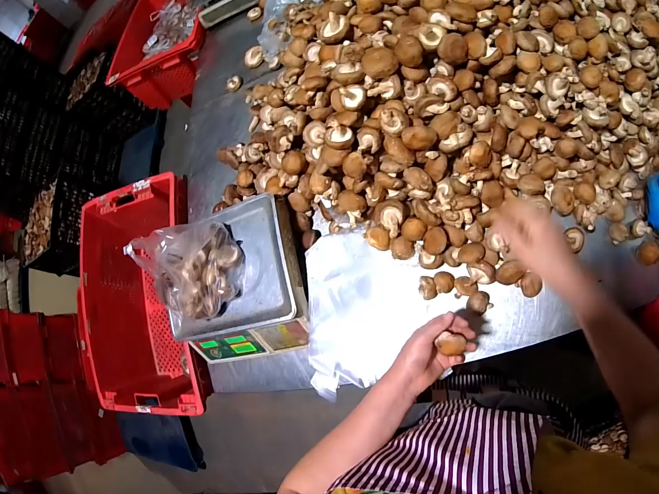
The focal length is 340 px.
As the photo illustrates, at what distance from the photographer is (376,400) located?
43.8cm

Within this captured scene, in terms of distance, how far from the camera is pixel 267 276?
65.7 cm

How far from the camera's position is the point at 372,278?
2.144 ft

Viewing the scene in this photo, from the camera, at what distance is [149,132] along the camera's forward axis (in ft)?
6.513

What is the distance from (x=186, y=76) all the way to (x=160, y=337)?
3.095ft

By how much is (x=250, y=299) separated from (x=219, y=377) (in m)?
0.296

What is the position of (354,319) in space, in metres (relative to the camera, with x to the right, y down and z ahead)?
(0.044, 0.137, 0.642)

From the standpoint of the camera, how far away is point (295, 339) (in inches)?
26.85

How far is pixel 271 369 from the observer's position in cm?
73.6

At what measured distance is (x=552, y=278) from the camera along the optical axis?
1.136 feet

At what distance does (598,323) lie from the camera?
302 mm

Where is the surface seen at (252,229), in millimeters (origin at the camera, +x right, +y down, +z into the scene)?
(-158, -33, 684)

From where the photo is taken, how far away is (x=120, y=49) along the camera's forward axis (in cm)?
99.2

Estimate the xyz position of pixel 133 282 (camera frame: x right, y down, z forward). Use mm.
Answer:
(-1133, 217, 1714)

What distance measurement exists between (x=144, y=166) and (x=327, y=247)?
1873 mm

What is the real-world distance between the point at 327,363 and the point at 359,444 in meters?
0.257

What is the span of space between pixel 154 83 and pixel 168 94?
0.107 metres
